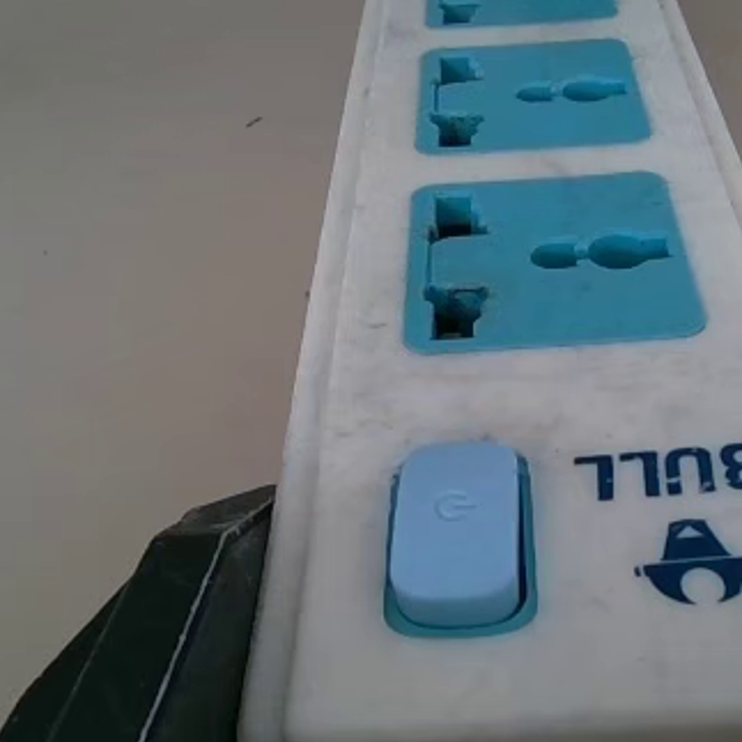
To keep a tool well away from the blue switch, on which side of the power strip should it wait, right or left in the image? right
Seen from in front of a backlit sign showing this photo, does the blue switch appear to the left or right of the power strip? left
